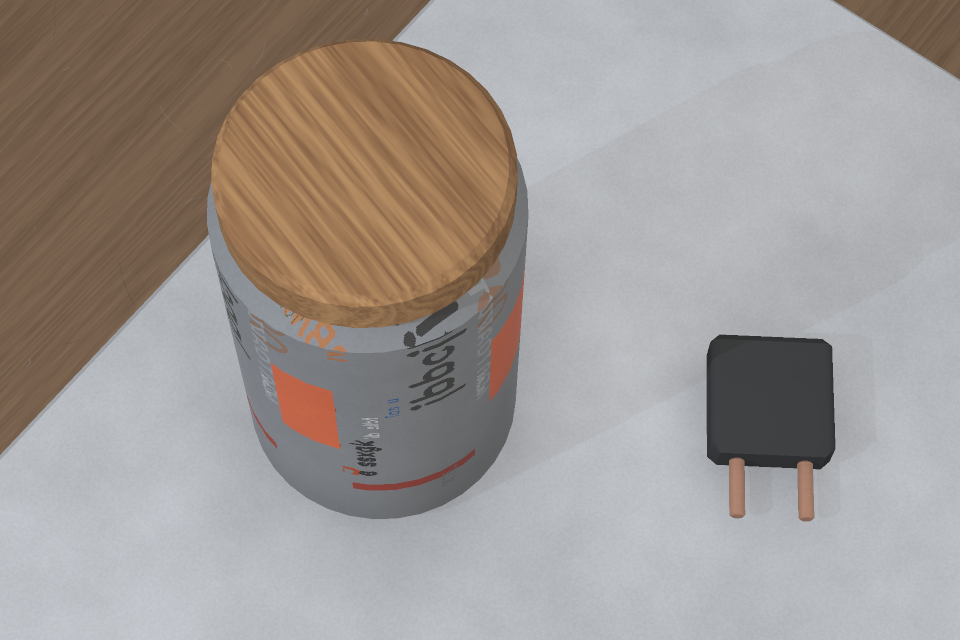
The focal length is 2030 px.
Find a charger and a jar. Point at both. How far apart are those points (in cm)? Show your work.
Charger: pixel (770, 410), depth ≈ 56.3 cm
Jar: pixel (372, 272), depth ≈ 44.3 cm
Gap across the image ≈ 11.0 cm
Depth gap = 56.3 − 44.3 = 12.0 cm
Total distance = √(gap across the image² + depth gap²) = √(11.0² + 12.0²) = 16.3 cm
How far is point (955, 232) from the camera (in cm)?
60.4
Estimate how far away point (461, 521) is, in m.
0.564
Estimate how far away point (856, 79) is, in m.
0.626
